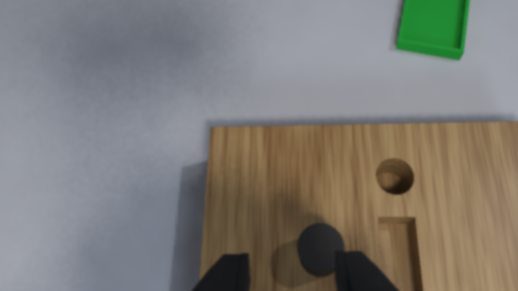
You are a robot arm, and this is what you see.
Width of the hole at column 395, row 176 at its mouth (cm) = 2.0
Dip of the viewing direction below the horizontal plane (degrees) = 69
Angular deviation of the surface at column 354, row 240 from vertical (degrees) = 90
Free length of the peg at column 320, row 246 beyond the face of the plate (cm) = 2.6
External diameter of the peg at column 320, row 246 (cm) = 2.1
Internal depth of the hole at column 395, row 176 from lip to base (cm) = 2.7
